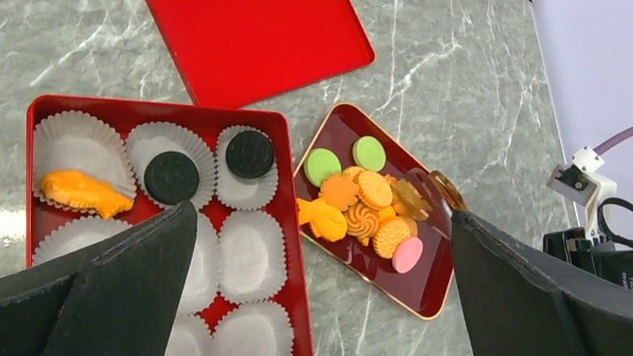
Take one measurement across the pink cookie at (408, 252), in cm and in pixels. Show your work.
Physical size ≈ 4.5 cm
Endpoints: (394, 267), (421, 240)
Size in the image = √((421 − 394)² + (267 − 240)²) = 38 px
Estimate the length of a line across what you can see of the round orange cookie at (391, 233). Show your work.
Physical size ≈ 4.6 cm
Endpoints: (376, 252), (402, 220)
Size in the image = √((402 − 376)² + (252 − 220)²) = 41 px
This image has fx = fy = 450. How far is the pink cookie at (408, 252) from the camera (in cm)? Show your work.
Distance = focal length × physical size ÷ size in the image = 450 × 4.5 ÷ 38 = 53.3 cm
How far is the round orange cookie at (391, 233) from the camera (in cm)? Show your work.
Distance = focal length × physical size ÷ size in the image = 450 × 4.6 ÷ 41 = 50.5 cm
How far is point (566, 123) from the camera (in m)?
0.851
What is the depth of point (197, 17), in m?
0.453
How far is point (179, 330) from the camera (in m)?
0.354
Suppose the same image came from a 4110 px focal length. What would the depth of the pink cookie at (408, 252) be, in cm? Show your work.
Distance = focal length × physical size ÷ size in the image = 4110 × 4.5 ÷ 38 = 486.7 cm
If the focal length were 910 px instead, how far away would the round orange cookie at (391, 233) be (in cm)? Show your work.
Distance = focal length × physical size ÷ size in the image = 910 × 4.6 ÷ 41 = 102.1 cm
